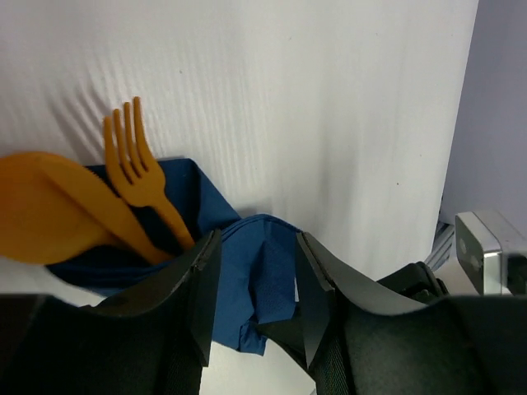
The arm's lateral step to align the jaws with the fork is 2.0 inches to the left.
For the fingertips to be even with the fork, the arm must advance 0.6 inches.
